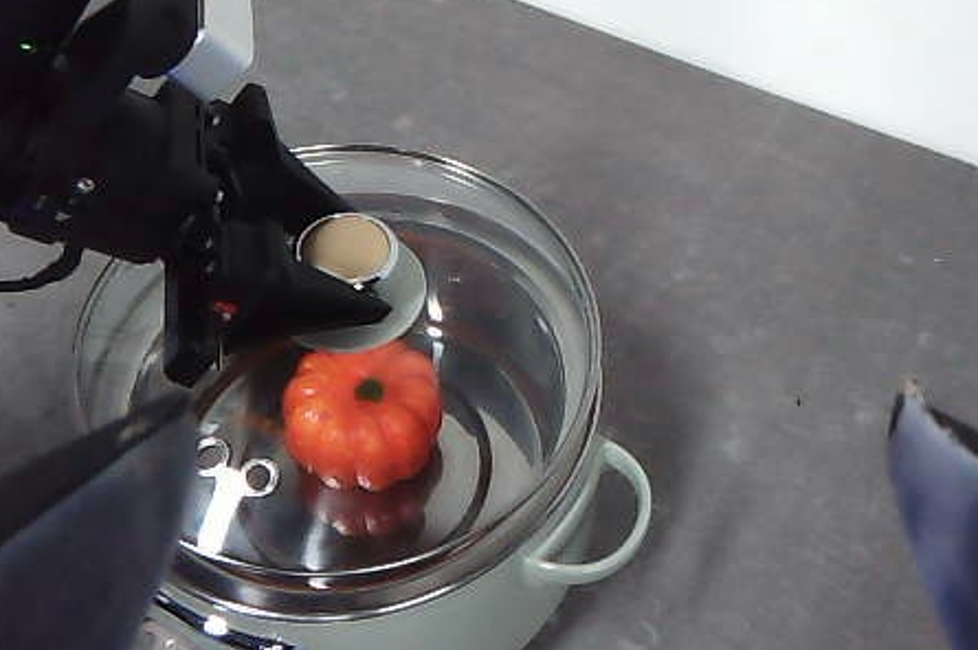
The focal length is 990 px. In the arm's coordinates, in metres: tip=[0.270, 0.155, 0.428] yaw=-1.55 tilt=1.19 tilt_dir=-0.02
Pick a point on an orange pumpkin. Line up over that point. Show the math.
Orange pumpkin: at (359, 411)
Spot straight below the gripper: below the picture
Offset right in the picture ≈ -0.063 m
Offset up in the picture ≈ 0.210 m
Picture right, in the arm's axes = (cos(yaw), sin(yaw)) = (cos(-1.55), sin(-1.55)) = (0.021, -1.000)
Picture up, in the arm's axes = (-sin(yaw), cos(yaw)) = (1.000, 0.021)
Move = offset right × picture right + offset up × picture up = -0.063 × (0.021, -1.000) + 0.210 × (1.000, 0.021) = (0.209, 0.067) m
New position = tip + move = (0.270, 0.155) + (0.209, 0.067) = (0.479, 0.222) m
Distance to move = √(0.209² + 0.067²) = 0.219 m
Lined up before moving (within 0.02 m)? 0.219 ≥ 0.02, so no
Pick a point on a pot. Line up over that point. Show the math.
Pot: at (489, 629)
Spot straight below the gripper: below the picture
Offset right in the picture ≈ 0.006 m
Offset up in the picture ≈ 0.118 m
Picture right, in the arm's axes = (cos(yaw), sin(yaw)) = (cos(-1.55), sin(-1.55)) = (0.021, -1.000)
Picture up, in the arm's axes = (-sin(yaw), cos(yaw)) = (1.000, 0.021)
Move = offset right × picture right + offset up × picture up = 0.006 × (0.021, -1.000) + 0.118 × (1.000, 0.021) = (0.118, -0.004) m
New position = tip + move = (0.270, 0.155) + (0.118, -0.004) = (0.388, 0.151) m
Distance to move = √(0.118² + (-0.004)²) = 0.118 m
Lined up before moving (within 0.02 m)? 0.118 ≥ 0.02, so no
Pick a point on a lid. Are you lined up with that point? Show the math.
Lid: at (510, 299)
Spot straight below the gripper: below the picture
Offset right in the picture ≈ 0.009 m
Offset up in the picture ≈ 0.281 m
Picture right, in the arm's axes = (cos(yaw), sin(yaw)) = (cos(-1.55), sin(-1.55)) = (0.021, -1.000)
Picture up, in the arm's axes = (-sin(yaw), cos(yaw)) = (1.000, 0.021)
Move = offset right × picture right + offset up × picture up = 0.009 × (0.021, -1.000) + 0.281 × (1.000, 0.021) = (0.281, -0.003) m
New position = tip + move = (0.270, 0.155) + (0.281, -0.003) = (0.551, 0.152) m
Distance to move = √(0.281² + (-0.003)²) = 0.281 m
Lined up (within 0.02 m)? 0.281 ≥ 0.02, so no
